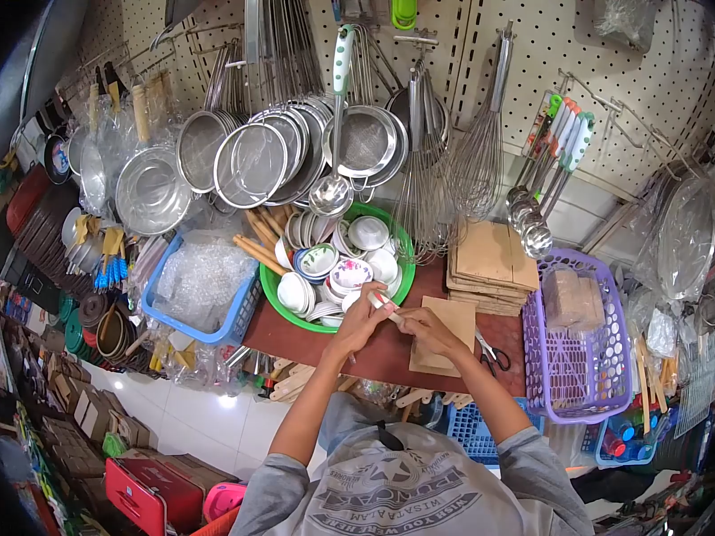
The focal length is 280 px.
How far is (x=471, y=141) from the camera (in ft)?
1.437

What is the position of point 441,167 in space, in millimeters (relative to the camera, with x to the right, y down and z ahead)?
(156, -191, 478)

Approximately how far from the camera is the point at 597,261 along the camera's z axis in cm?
58.2

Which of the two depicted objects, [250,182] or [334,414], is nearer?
[250,182]

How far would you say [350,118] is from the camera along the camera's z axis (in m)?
0.359

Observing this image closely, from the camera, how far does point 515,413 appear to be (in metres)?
0.345

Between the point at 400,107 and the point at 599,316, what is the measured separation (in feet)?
2.352

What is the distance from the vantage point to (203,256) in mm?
580

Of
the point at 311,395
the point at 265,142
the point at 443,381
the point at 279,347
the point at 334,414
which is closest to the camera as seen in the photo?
the point at 265,142

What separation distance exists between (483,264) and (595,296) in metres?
0.411

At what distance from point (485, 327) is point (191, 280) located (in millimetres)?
737

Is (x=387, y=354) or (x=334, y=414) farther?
(x=334, y=414)

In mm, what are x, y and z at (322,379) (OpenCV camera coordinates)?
(-59, 182, 422)

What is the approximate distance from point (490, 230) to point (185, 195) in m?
0.701

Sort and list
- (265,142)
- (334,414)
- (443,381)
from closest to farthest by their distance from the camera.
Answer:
(265,142) → (443,381) → (334,414)

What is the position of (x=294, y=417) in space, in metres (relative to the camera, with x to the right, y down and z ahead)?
(-0.103, 0.237, 0.383)

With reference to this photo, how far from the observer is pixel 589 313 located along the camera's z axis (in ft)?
1.724

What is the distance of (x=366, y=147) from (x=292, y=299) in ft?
1.132

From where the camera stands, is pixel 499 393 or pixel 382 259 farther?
pixel 382 259

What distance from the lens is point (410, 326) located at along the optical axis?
42.1 cm

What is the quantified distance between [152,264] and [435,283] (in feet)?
2.676

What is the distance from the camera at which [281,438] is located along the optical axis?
36.9cm

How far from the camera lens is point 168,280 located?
56.6 centimetres
